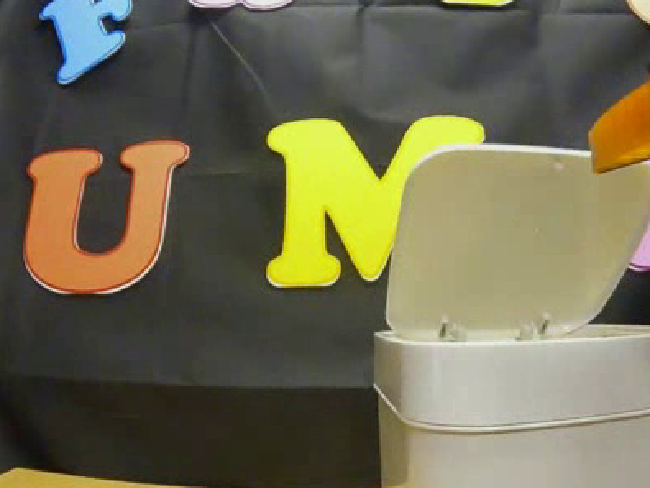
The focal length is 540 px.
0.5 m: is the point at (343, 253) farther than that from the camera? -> Yes
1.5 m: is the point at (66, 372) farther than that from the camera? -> No
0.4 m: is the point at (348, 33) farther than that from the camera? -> Yes
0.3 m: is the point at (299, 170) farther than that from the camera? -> Yes
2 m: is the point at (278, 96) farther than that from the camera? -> No
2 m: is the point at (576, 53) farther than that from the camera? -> No
